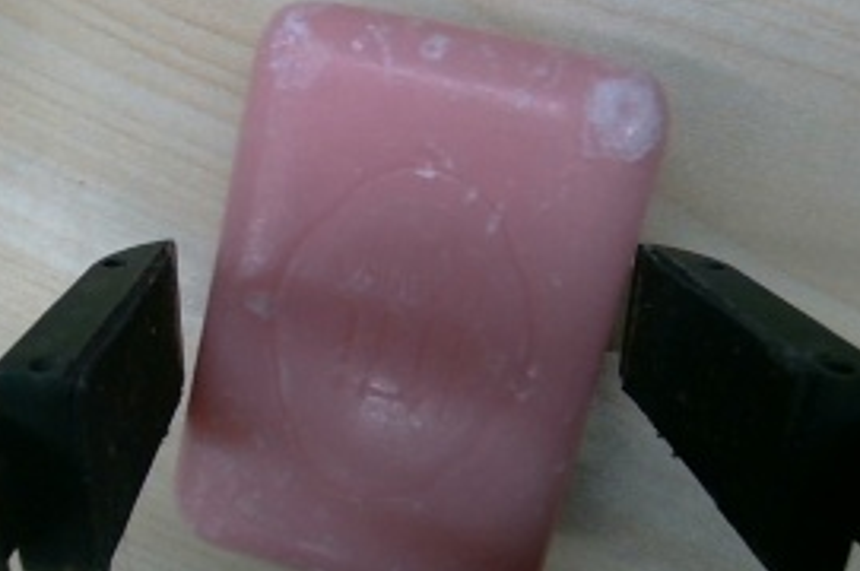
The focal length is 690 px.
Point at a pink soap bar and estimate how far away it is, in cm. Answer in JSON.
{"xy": [445, 166], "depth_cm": 7.1}
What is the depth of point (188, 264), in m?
0.120
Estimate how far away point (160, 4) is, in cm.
11.5
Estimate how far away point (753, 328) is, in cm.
6.8
